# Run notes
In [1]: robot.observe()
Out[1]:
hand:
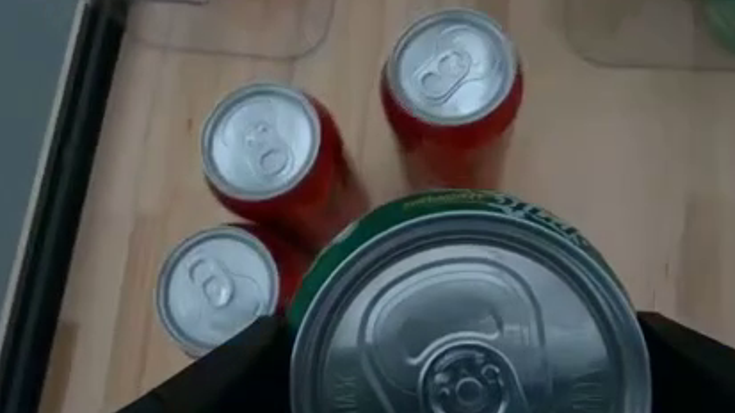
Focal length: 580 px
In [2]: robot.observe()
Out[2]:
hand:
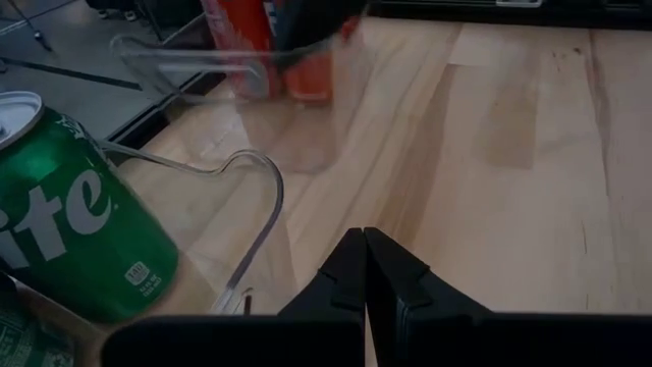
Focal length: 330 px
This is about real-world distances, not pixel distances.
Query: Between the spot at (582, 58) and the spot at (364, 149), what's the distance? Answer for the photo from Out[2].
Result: 27.0 cm
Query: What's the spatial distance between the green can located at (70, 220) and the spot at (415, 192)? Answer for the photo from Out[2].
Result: 20.8 cm
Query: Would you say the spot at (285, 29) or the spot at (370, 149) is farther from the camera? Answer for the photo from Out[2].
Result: the spot at (370, 149)
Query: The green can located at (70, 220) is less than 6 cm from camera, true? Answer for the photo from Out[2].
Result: no
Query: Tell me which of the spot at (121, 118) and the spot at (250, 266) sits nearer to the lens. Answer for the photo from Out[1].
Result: the spot at (250, 266)
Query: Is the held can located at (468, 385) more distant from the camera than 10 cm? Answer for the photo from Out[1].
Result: no
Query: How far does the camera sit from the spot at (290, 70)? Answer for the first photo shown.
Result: 40.3 cm
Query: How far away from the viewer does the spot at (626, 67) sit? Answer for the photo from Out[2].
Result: 32.8 cm
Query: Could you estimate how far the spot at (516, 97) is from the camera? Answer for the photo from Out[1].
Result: 25.1 cm
